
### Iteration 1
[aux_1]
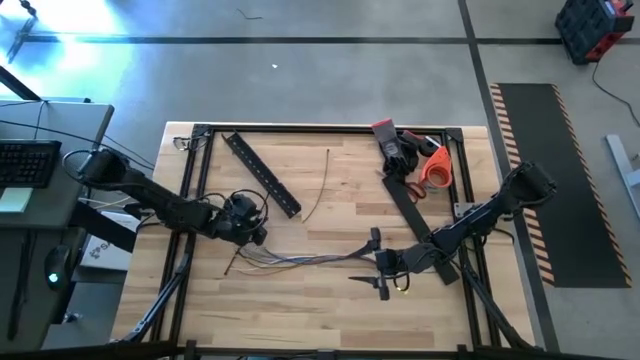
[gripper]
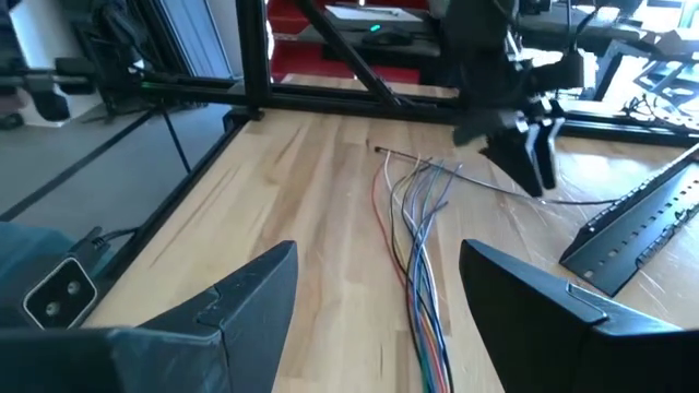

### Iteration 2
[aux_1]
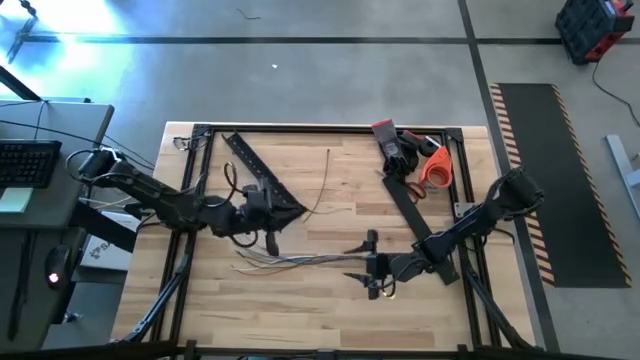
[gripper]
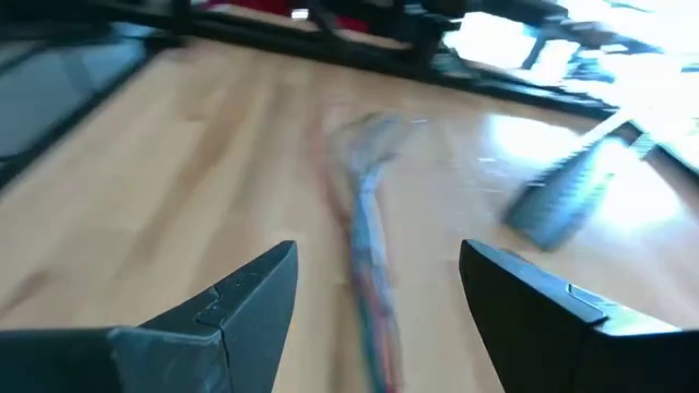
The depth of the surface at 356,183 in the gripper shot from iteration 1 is 17 inches.
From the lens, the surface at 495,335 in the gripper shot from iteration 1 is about 3 inches away.
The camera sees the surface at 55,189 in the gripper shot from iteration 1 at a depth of 68 inches.
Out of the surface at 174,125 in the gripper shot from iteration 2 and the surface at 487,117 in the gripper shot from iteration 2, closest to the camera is the surface at 174,125 in the gripper shot from iteration 2.
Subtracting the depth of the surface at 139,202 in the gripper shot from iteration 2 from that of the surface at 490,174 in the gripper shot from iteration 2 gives 5 inches.
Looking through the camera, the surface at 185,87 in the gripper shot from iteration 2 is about 16 inches away.
